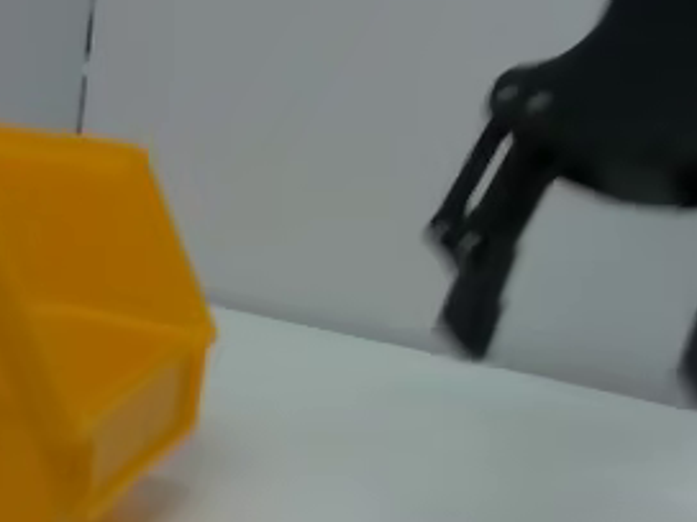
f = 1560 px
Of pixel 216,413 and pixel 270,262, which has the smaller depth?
Looking at pixel 216,413 and pixel 270,262, the camera sits closer to pixel 216,413.
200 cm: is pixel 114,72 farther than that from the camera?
no
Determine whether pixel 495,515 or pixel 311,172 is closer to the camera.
In this photo, of pixel 495,515 and pixel 311,172, the one closer to the camera is pixel 495,515.
